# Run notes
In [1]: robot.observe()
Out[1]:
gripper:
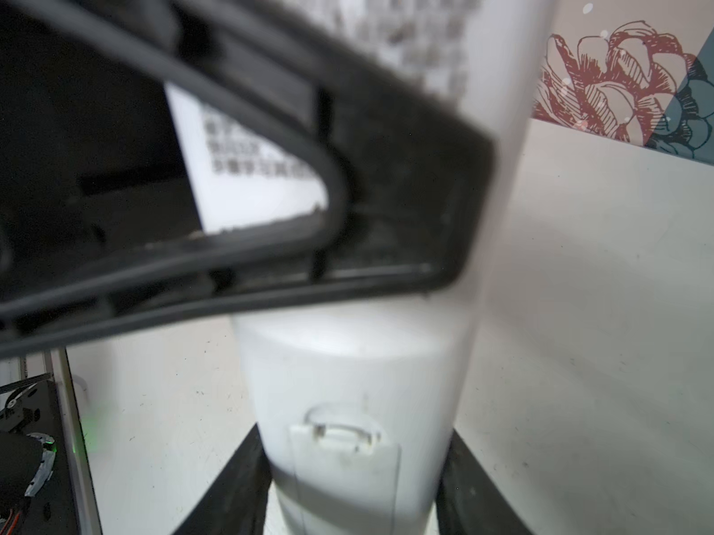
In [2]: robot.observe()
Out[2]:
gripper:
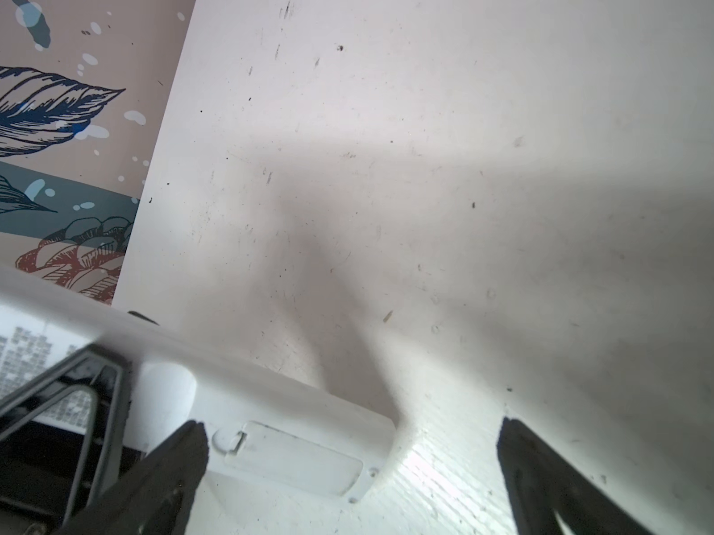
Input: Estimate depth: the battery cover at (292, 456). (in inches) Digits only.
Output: 5.1
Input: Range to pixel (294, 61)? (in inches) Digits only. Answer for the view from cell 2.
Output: 10.1
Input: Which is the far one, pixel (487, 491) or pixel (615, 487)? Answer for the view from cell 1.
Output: pixel (615, 487)
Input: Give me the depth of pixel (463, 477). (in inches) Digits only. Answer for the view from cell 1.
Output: 2.8
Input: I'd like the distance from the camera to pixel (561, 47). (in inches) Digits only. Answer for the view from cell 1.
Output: 16.9
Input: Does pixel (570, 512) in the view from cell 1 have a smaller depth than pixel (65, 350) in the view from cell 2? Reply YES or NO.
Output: NO
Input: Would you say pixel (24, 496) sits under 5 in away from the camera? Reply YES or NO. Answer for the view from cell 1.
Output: NO
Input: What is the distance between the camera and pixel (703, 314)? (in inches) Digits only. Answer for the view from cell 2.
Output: 4.1
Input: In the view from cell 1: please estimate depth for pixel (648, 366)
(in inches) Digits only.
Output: 10.2
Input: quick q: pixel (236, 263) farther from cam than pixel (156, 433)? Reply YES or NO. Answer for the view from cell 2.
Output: YES
